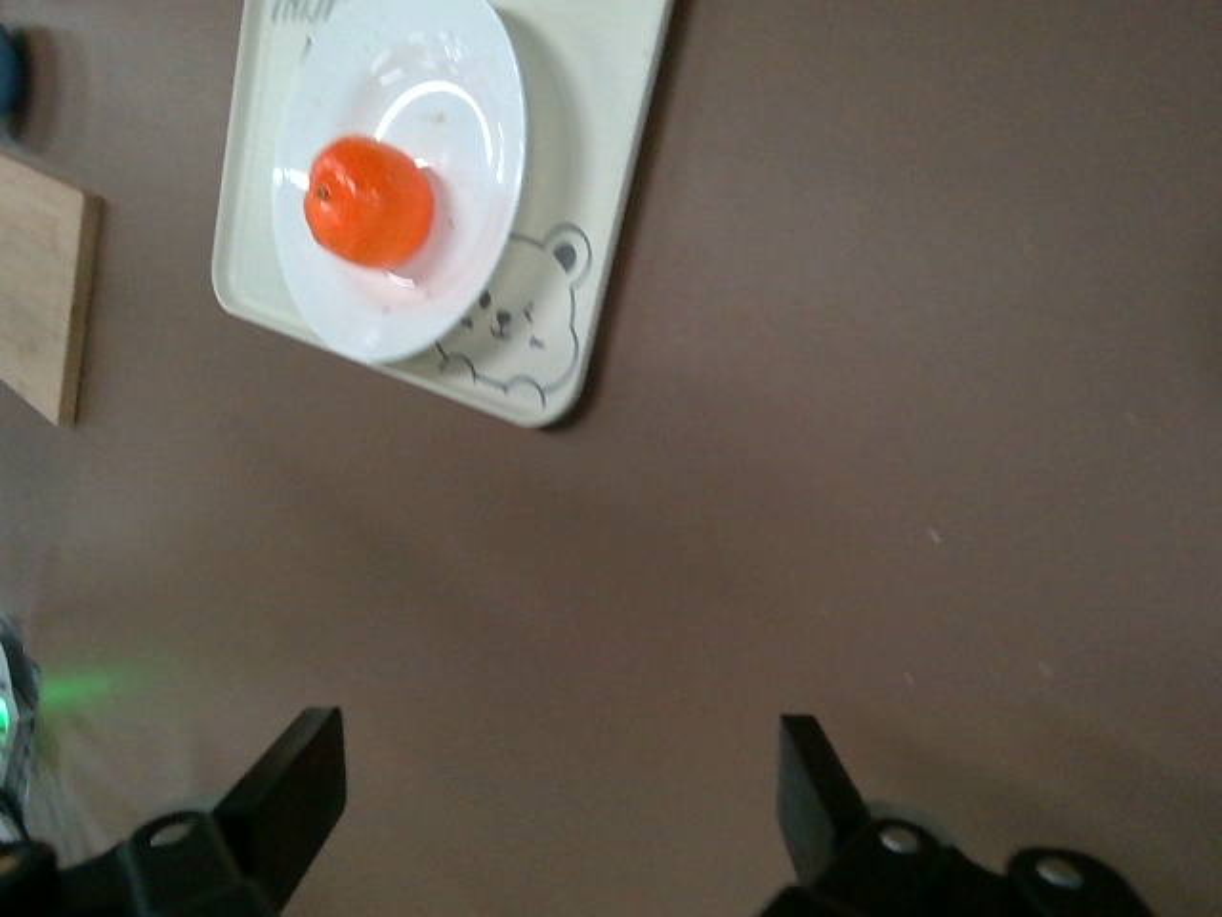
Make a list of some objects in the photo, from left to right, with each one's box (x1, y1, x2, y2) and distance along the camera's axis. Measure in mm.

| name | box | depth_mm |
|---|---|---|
| wooden board | [0, 155, 99, 424] | 763 |
| white tray | [212, 0, 672, 428] | 421 |
| white plate | [271, 0, 525, 363] | 422 |
| orange tomato | [304, 136, 433, 267] | 408 |

